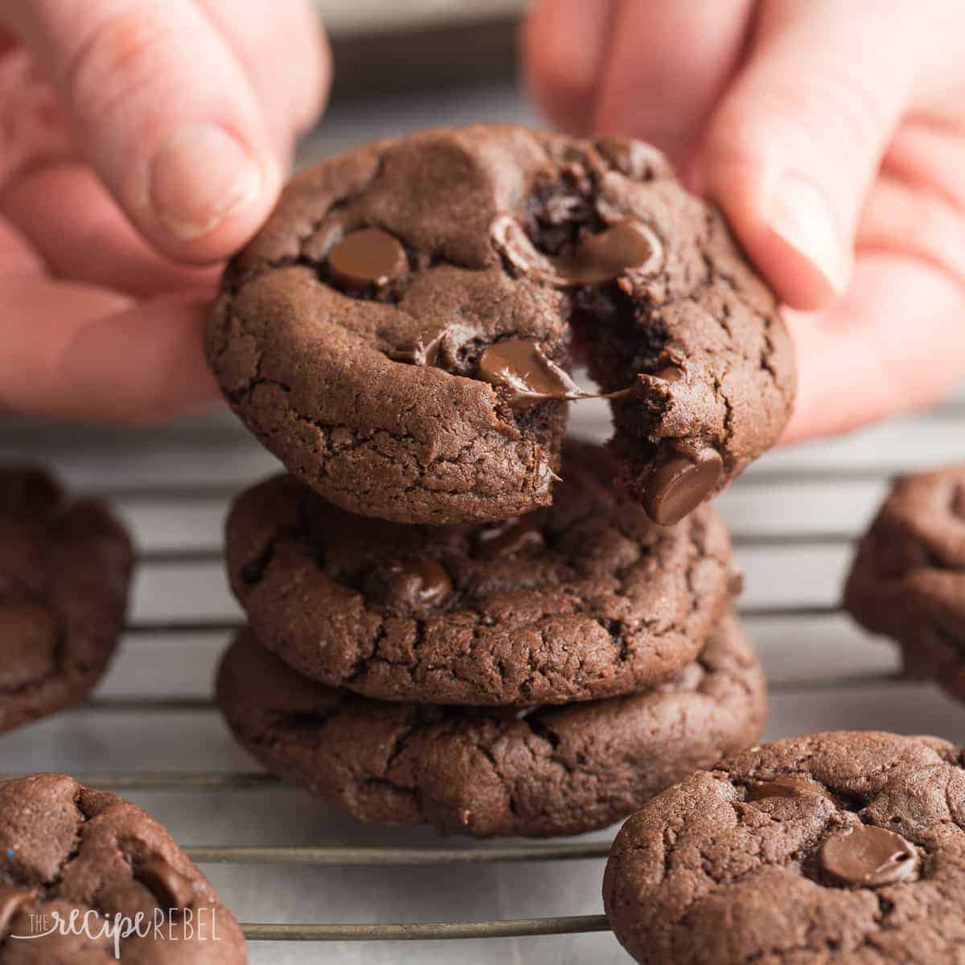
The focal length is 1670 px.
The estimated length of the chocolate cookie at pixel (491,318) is 67 millimeters.
